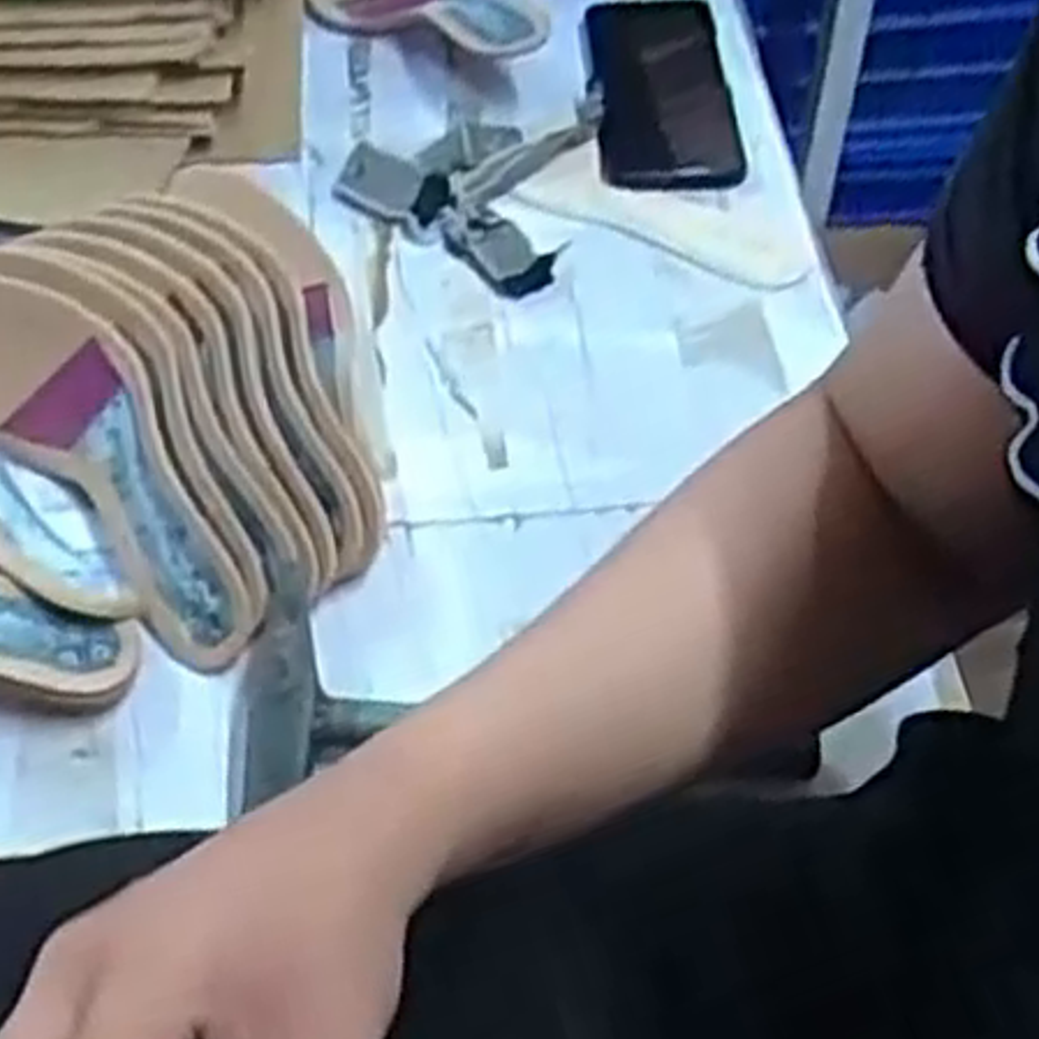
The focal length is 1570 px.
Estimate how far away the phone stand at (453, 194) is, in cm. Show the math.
Edges: (357, 144), (588, 143)
True span ≈ 13.1 cm
Span in pixels = √((588 − 357)² + (144 − 143)²) = 231 px
Distance = focal length × true span / span in pixels = 1570 × 13.1 / 231 = 89.0 cm
